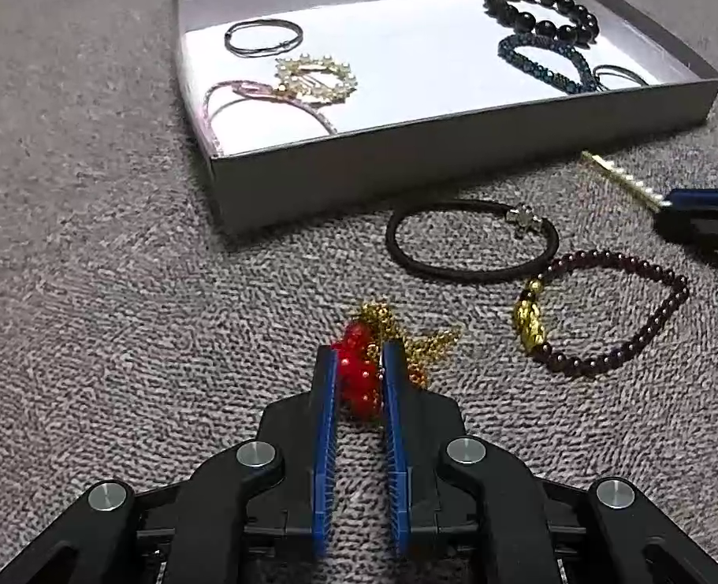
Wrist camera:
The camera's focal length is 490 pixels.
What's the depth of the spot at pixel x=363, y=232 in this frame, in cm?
17.4 cm
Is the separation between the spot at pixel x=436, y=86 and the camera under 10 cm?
No
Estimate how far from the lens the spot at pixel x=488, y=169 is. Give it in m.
0.189 m
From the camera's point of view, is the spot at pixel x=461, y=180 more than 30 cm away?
No
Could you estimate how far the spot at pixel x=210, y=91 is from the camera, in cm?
21.9 cm
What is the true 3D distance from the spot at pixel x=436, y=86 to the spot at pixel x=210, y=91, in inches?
4.6 in
